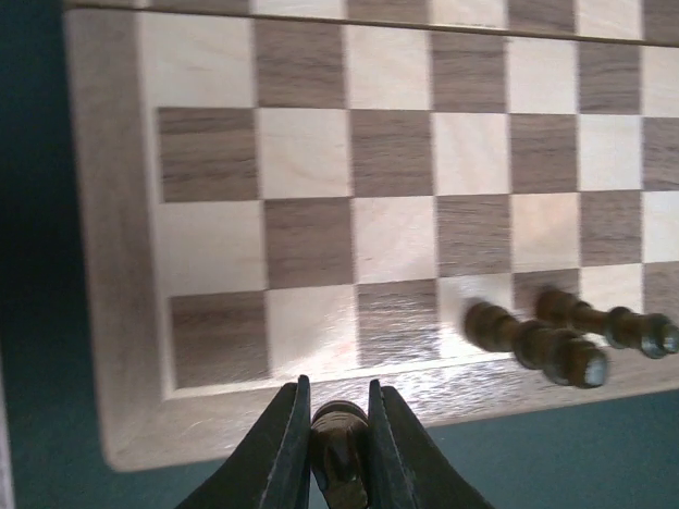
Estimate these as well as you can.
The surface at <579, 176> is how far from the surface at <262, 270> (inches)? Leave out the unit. 5.0
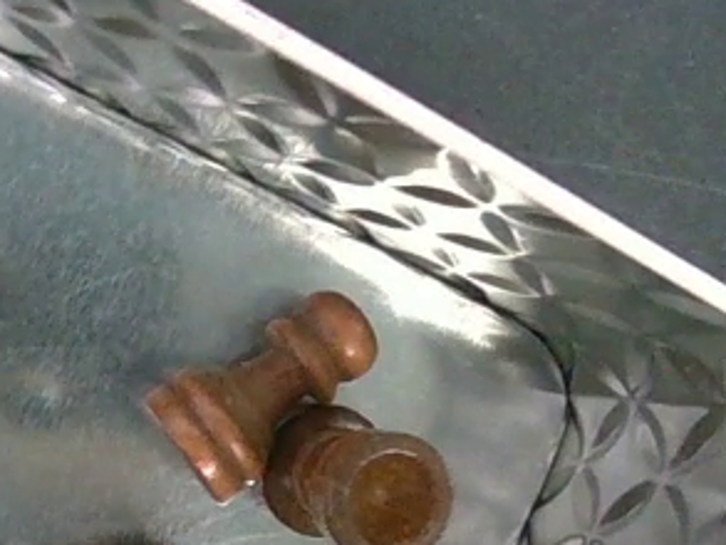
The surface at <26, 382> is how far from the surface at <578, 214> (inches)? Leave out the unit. 2.6
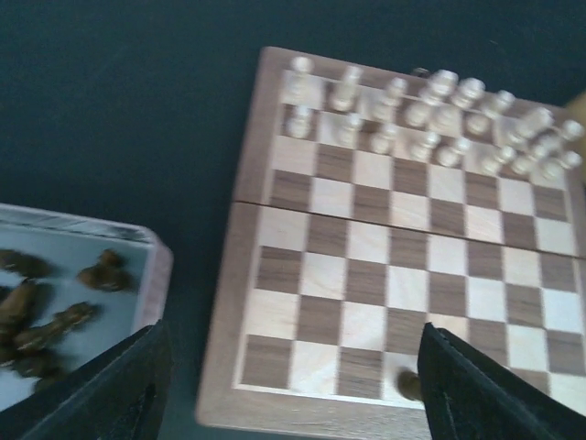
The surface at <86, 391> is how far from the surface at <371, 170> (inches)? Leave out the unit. 9.8
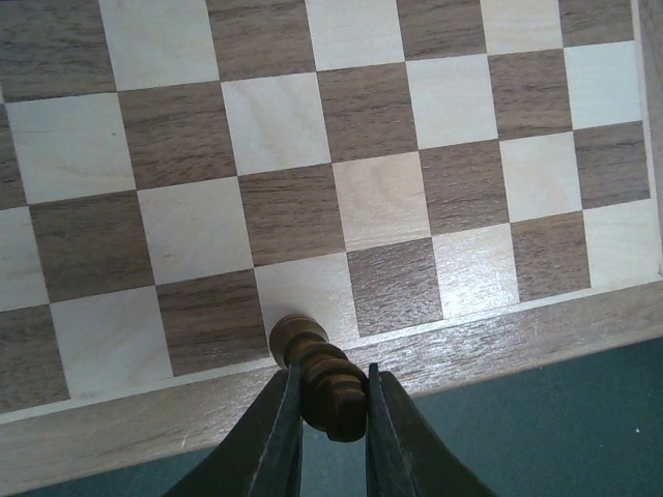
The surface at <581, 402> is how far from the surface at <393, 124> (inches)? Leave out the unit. 6.0
